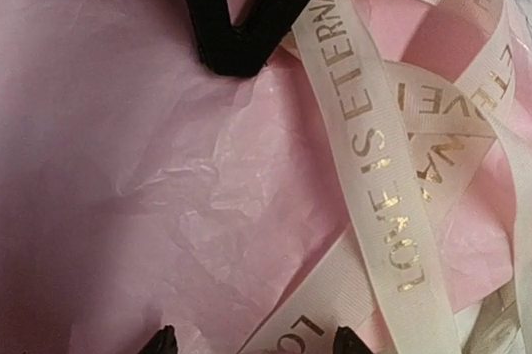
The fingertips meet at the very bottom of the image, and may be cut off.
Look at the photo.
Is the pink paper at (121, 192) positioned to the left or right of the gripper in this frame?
Left for the pink paper at (121, 192).
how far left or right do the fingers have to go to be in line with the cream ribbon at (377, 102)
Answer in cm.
3.5 centimetres to the right, approximately.
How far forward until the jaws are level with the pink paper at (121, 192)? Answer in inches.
Close to 1.0 inches.
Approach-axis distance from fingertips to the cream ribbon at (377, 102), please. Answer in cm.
2.9 centimetres ahead.
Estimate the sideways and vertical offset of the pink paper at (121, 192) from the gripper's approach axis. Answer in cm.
Go 4.2 centimetres to the left and 3.9 centimetres up.
